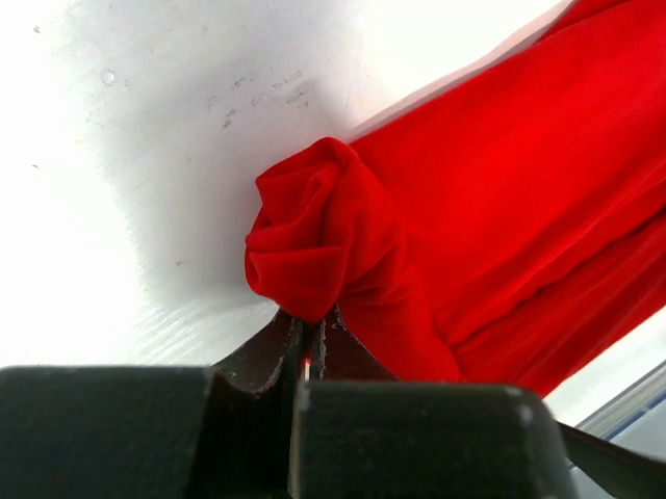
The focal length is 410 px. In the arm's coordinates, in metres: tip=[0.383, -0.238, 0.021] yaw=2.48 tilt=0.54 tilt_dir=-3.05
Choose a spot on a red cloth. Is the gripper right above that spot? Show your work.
Red cloth: at (484, 236)
Spot straight below the gripper: (306, 286)
Gap right in the image ~ 0.075 m
Gap up in the image ~ 0.011 m
Image right, in the arm's axes = (cos(yaw), sin(yaw)) = (cos(2.48), sin(2.48)) = (-0.789, 0.614)
Image up, in the arm's axes = (-sin(yaw), cos(yaw)) = (-0.614, -0.789)
Move = gap right * image right + gap up * image up = 0.075 * (-0.789, 0.614) + 0.011 * (-0.614, -0.789) = (-0.066, 0.037) m
New position = tip + move = (0.383, -0.238) + (-0.066, 0.037) = (0.317, -0.201) m
Length of the move = sqrt((-0.066)**2 + 0.037**2) = 0.076 m
Lined up (within 0.02 m)? 0.076 >= 0.02, so no
